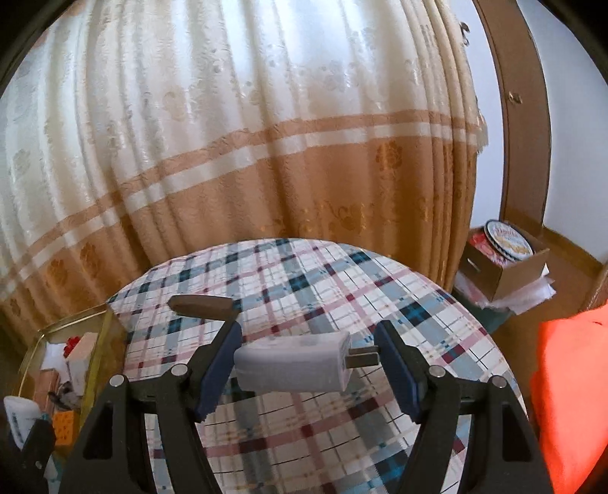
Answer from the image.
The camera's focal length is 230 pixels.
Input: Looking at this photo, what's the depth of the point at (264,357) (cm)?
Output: 9.4
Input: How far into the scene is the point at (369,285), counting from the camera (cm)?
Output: 23.9
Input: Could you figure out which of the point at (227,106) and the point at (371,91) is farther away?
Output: point at (371,91)
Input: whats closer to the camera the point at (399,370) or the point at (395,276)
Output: point at (399,370)
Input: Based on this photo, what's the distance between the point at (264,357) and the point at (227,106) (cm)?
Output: 37.8
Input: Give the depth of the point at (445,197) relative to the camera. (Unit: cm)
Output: 52.3
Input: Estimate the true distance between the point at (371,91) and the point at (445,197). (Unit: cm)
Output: 33.1
